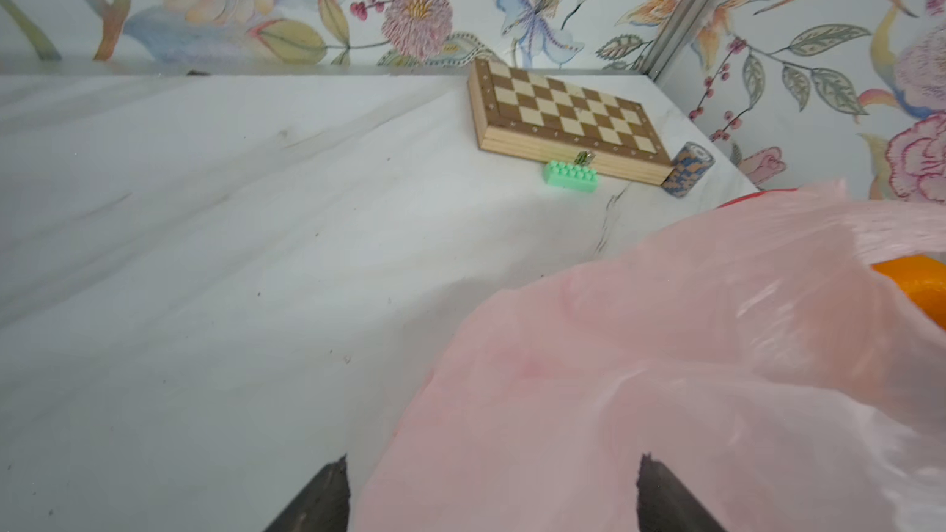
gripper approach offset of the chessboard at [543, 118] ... 16 inches
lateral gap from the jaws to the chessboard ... 2 inches to the right
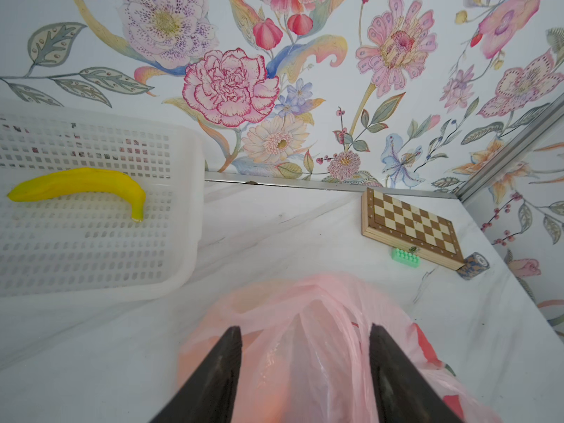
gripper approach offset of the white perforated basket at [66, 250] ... 8 inches
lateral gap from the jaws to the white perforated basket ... 13 inches to the left
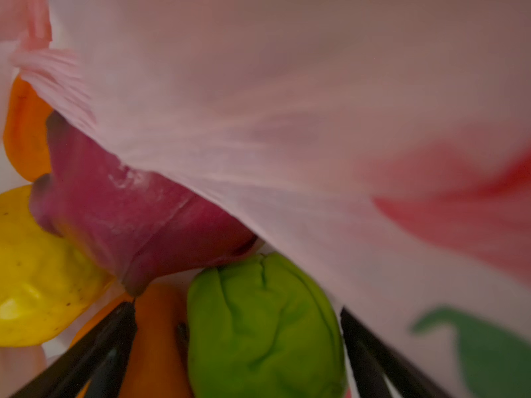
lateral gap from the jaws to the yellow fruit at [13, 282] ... 4 inches to the left
